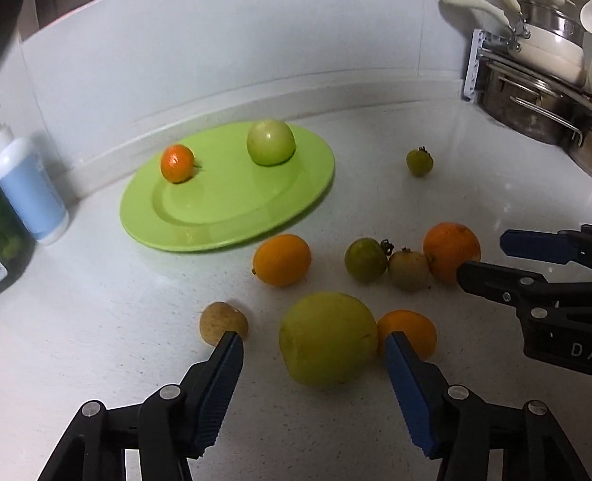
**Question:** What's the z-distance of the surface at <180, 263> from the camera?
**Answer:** The surface at <180, 263> sits about 21.6 centimeters away.

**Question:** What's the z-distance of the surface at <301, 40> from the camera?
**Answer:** The surface at <301, 40> sits about 32.7 centimeters away.

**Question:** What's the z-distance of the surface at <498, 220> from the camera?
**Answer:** The surface at <498, 220> sits about 22.3 centimeters away.

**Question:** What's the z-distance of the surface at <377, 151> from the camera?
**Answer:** The surface at <377, 151> sits about 31.3 centimeters away.

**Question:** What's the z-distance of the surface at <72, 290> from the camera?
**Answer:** The surface at <72, 290> sits about 20.4 centimeters away.

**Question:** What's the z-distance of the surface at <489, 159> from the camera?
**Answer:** The surface at <489, 159> sits about 30.3 centimeters away.

